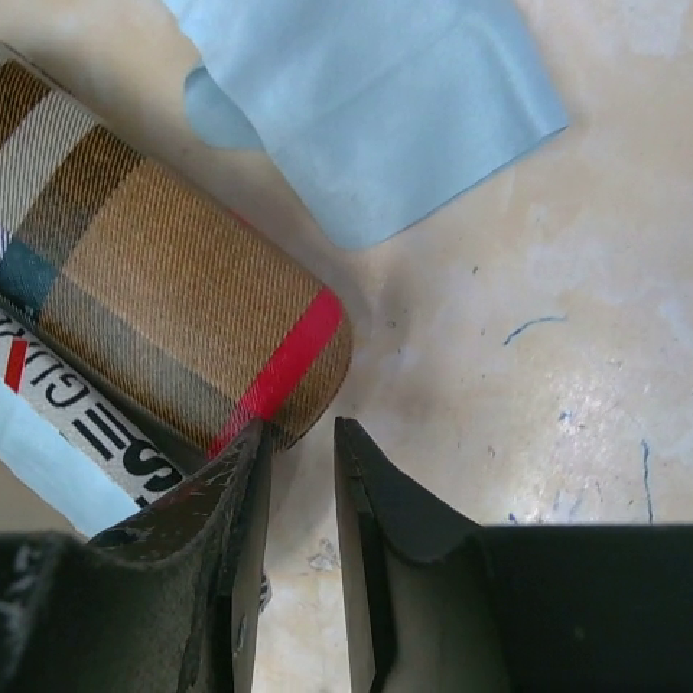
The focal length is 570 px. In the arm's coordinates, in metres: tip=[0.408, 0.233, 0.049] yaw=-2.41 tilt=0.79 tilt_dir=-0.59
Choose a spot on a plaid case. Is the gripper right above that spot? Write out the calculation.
Plaid case: pixel (153, 289)
Going straight down, the gripper lands at: (308, 424)
Error right in the image ≈ -0.039 m
Error up in the image ≈ 0.036 m
Image right, in the arm's axes = (cos(yaw), sin(yaw)) = (cos(-2.41), sin(-2.41)) = (-0.744, -0.668)
Image up, in the arm's axes = (-sin(yaw), cos(yaw)) = (0.668, -0.744)
Move = error right * image right + error up * image up = -0.039 * (-0.744, -0.668) + 0.036 * (0.668, -0.744) = (0.053, -0.001) m
New position = tip + move = (0.408, 0.233) + (0.053, -0.001) = (0.461, 0.232) m
Length of the move = sqrt(0.053^2 + (-0.001)^2) = 0.053 m
Lined up (within 0.02 m)? 0.053 >= 0.02, so no
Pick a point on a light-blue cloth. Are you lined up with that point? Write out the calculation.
Light-blue cloth: pixel (384, 107)
Going straight down, the gripper lands at: (308, 424)
Error right in the image ≈ 0.017 m
Error up in the image ≈ 0.085 m
Image right, in the arm's axes = (cos(yaw), sin(yaw)) = (cos(-2.41), sin(-2.41)) = (-0.744, -0.668)
Image up, in the arm's axes = (-sin(yaw), cos(yaw)) = (0.668, -0.744)
Move = error right * image right + error up * image up = 0.017 * (-0.744, -0.668) + 0.085 * (0.668, -0.744) = (0.044, -0.075) m
New position = tip + move = (0.408, 0.233) + (0.044, -0.075) = (0.452, 0.158) m
Length of the move = sqrt(0.044^2 + (-0.075)^2) = 0.087 m
Lined up (within 0.02 m)? 0.087 >= 0.02, so no
